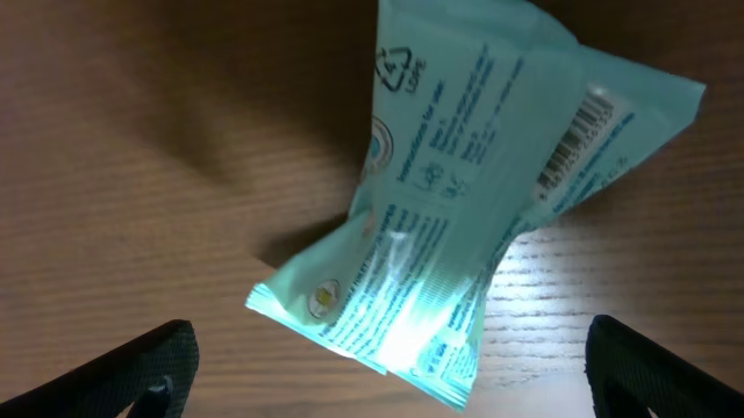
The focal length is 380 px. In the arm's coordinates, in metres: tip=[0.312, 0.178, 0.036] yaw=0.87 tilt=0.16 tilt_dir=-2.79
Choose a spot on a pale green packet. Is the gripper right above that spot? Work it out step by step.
Pale green packet: at (484, 77)
Spot straight below the gripper: (377, 317)
Error right in the picture: about 0.022 m
Error up in the picture: about 0.063 m
Picture right, in the arm's axes = (cos(yaw), sin(yaw)) = (cos(0.87), sin(0.87)) = (0.645, 0.764)
Picture up, in the arm's axes = (-sin(yaw), cos(yaw)) = (-0.764, 0.645)
Move = error right * picture right + error up * picture up = 0.022 * (0.645, 0.764) + 0.063 * (-0.764, 0.645) = (-0.034, 0.057) m
Goal = tip + move = (0.312, 0.178) + (-0.034, 0.057) = (0.278, 0.235) m
Length of the move = sqrt((-0.034)^2 + 0.057^2) = 0.066 m
Lined up (within 0.02 m)? 0.066 >= 0.02, so no
